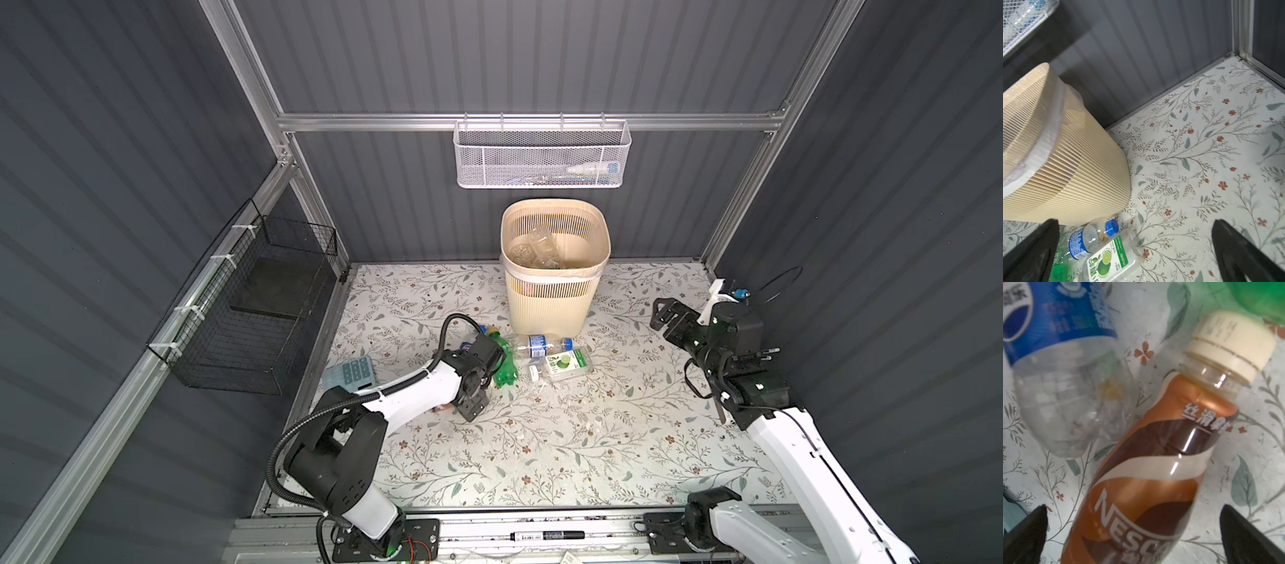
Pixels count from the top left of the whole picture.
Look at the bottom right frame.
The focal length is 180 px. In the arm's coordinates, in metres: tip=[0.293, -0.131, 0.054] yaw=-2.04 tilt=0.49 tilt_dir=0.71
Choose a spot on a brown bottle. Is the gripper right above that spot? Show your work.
Brown bottle: pixel (1153, 476)
Going straight down, the gripper lands at: (1131, 517)
Error right in the image ~ 0.013 m
Error up in the image ~ 0.030 m
Image right, in the arm's axes = (cos(yaw), sin(yaw)) = (cos(-2.04), sin(-2.04)) = (-0.452, -0.892)
Image up, in the arm's axes = (-sin(yaw), cos(yaw)) = (0.892, -0.452)
Move = error right * image right + error up * image up = 0.013 * (-0.452, -0.892) + 0.030 * (0.892, -0.452) = (0.021, -0.025) m
New position = tip + move = (0.293, -0.131) + (0.021, -0.025) = (0.314, -0.156) m
Length of the move = sqrt(0.021**2 + (-0.025)**2) = 0.033 m
Lined up (within 0.02 m)? 0.033 >= 0.02, so no
